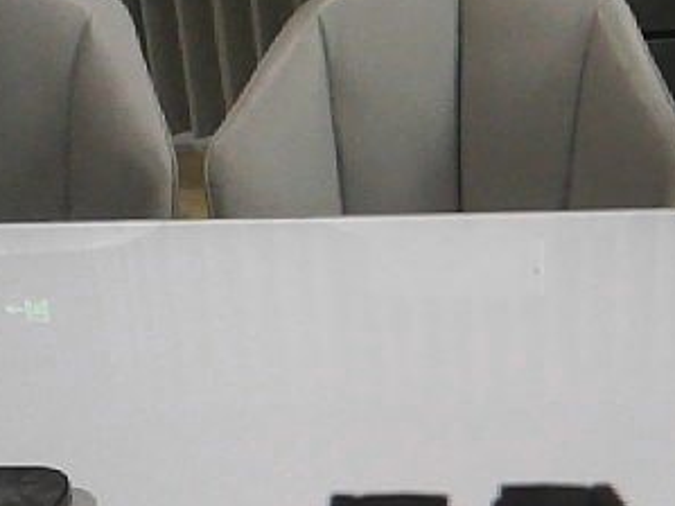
Comparing point x=102, y=231 and point x=7, y=450, the more distant object is point x=102, y=231.
Seen from the camera, of point x=211, y=355 and point x=466, y=39 the further one is point x=466, y=39.
Measured from the camera, point x=608, y=41 is 1084 mm away.
The z-distance from the camera to point x=357, y=114 is 1168 mm.
Seen from the camera, point x=159, y=127 lies at a depth of 1122 mm.
Point x=608, y=41 and point x=211, y=355 sit about 603 mm from each other.
